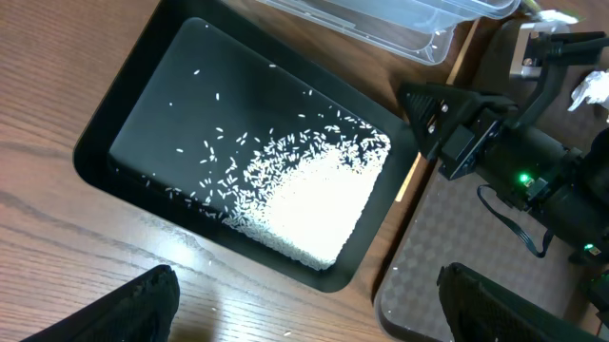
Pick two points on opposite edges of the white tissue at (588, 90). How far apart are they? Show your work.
Real span ≈ 3.3 cm
Edge pixels: (585, 78), (591, 103)
Span in the image = √((591 - 585)² + (103 - 78)²) = 26 px
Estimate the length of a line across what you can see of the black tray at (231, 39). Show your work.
Real span ≈ 30.1 cm
Edge pixels: (119, 74), (384, 215)
Span in the image = √((384 - 119)² + (215 - 74)²) = 300 px
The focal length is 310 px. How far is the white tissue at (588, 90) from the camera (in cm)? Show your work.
Depth = focal length × real span / span in the image = 310 × 3.3 / 26 = 39.3 cm
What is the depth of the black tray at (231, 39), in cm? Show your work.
Depth = focal length × real span / span in the image = 310 × 30.1 / 300 = 31.1 cm
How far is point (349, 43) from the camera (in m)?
0.333
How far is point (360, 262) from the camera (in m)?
0.343
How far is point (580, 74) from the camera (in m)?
0.397
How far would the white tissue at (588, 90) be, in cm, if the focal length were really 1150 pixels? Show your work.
Depth = focal length × real span / span in the image = 1150 × 3.3 / 26 = 146.0 cm
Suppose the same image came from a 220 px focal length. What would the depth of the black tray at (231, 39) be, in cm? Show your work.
Depth = focal length × real span / span in the image = 220 × 30.1 / 300 = 22.1 cm
